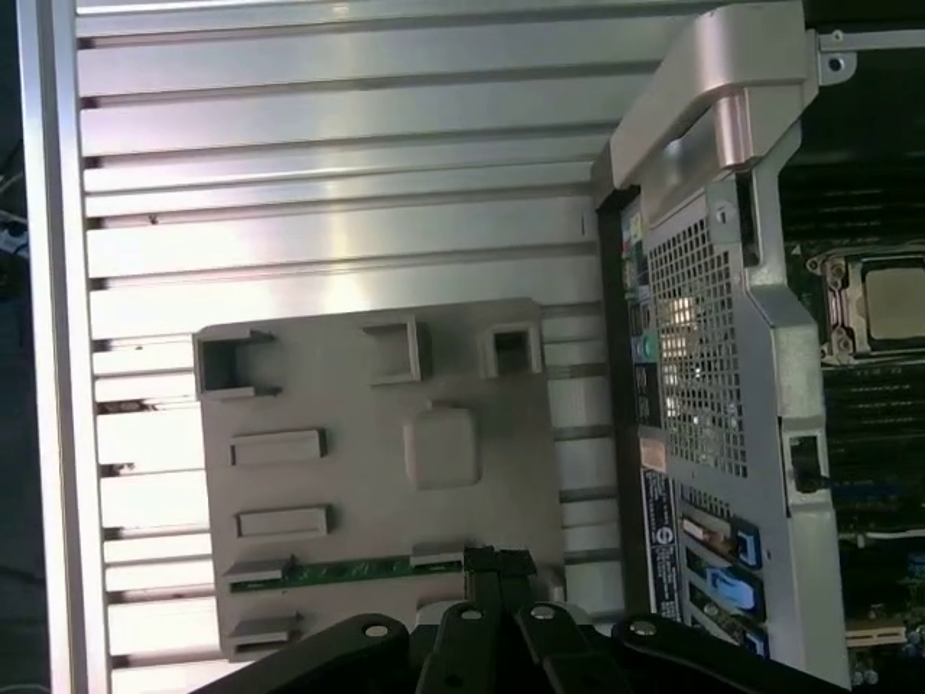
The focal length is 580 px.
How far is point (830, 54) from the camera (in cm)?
20.8
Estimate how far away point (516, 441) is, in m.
0.36
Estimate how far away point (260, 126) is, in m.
0.37
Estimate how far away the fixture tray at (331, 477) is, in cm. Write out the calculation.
Physical size ≈ 21.6 cm
Edge pixels: (208, 495), (555, 458)
Size in the image = √((555 − 208)² + (495 − 458)²) = 349 px
Depth = focal length × physical size / size in the image = 580 × 21.6 / 349 = 35.9 cm
